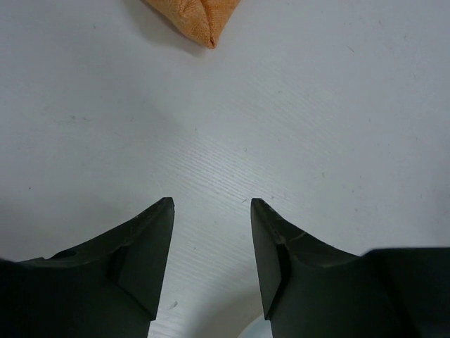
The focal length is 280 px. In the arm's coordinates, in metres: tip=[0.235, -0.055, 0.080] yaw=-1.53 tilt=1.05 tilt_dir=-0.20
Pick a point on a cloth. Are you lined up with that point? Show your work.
Cloth: at (200, 19)
Spot straight below the gripper: (183, 203)
Gap right in the picture ≈ 0.003 m
Gap up in the picture ≈ 0.135 m
Picture right, in the arm's axes = (cos(yaw), sin(yaw)) = (cos(-1.53), sin(-1.53)) = (0.041, -0.999)
Picture up, in the arm's axes = (-sin(yaw), cos(yaw)) = (0.999, 0.041)
Move = gap right × picture right + gap up × picture up = 0.003 × (0.041, -0.999) + 0.135 × (0.999, 0.041) = (0.135, 0.003) m
Target = tip + move = (0.235, -0.055) + (0.135, 0.003) = (0.370, -0.052) m
Distance to move = √(0.135² + 0.003²) = 0.135 m
Lined up (within 0.02 m)? 0.135 ≥ 0.02, so no
